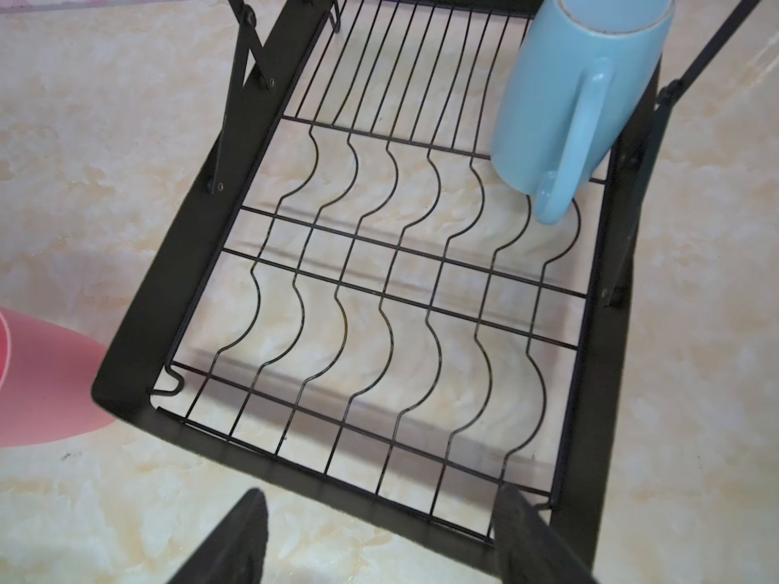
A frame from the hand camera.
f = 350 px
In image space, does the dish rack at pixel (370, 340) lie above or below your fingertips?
above
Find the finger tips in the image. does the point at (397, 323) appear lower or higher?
higher
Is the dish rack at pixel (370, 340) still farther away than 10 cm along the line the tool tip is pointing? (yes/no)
yes
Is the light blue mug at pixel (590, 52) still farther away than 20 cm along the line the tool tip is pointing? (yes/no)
no
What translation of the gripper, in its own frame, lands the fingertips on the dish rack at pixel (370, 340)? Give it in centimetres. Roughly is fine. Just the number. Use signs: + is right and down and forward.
[-1, 4, 15]
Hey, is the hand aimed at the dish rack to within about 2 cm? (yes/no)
no
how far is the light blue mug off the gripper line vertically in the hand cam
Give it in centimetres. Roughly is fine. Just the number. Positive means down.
-12
